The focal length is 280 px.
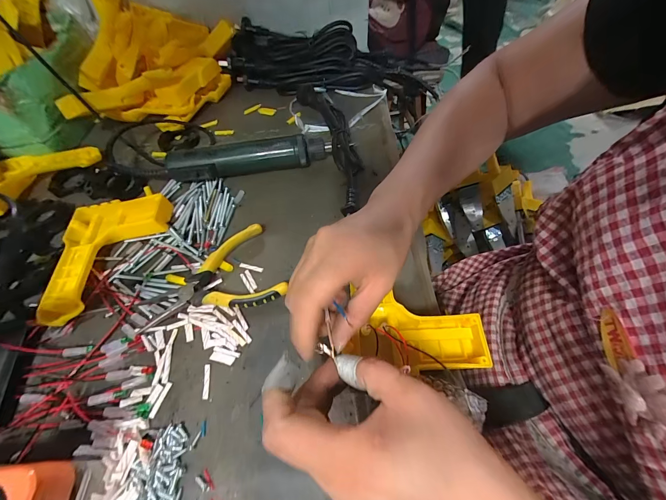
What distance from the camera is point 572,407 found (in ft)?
0.703

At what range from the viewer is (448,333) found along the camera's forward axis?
0.251m

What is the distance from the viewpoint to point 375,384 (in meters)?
0.158

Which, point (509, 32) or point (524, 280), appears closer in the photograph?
point (524, 280)

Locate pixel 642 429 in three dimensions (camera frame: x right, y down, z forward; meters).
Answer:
(0.165, 0.096, 0.151)

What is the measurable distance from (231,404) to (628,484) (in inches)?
11.56

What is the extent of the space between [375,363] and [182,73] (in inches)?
20.33

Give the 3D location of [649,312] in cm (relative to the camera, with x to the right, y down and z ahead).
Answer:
(17.2, 3.4, 15.4)

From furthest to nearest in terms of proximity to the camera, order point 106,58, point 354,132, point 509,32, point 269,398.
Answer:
point 509,32 > point 106,58 > point 354,132 > point 269,398

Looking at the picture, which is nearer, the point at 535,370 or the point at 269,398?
the point at 269,398

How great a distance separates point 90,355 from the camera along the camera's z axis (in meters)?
0.272

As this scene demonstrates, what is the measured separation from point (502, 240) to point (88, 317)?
1.170 meters

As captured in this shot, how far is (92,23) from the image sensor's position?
487mm

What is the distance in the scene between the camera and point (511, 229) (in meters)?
1.072

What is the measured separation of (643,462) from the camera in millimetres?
155

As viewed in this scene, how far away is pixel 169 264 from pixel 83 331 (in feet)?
0.333

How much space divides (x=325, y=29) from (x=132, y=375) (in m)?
0.575

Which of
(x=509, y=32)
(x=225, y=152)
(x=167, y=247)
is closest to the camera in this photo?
(x=167, y=247)

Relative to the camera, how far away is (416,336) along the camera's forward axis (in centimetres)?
25.0

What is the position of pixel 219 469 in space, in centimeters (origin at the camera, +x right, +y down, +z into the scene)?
(-8.7, 16.9, 21.8)

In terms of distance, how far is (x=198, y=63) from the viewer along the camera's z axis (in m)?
0.461

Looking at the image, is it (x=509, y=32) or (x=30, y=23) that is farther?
(x=509, y=32)

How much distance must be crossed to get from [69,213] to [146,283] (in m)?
0.190
